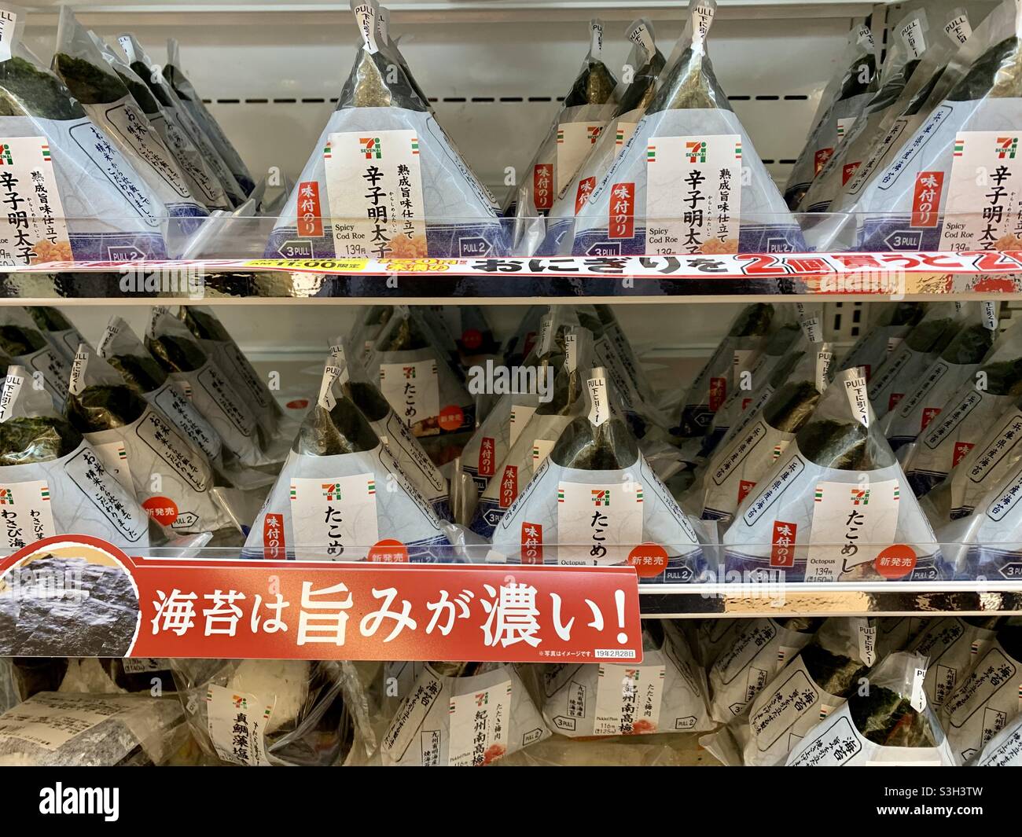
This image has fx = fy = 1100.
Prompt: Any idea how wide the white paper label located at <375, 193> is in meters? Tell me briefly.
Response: The real width of the white paper label located at <375, 193> is roughly 0.038 m.

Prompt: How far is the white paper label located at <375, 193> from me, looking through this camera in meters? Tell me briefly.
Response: The distance between the lens and the white paper label located at <375, 193> is 0.454 m.

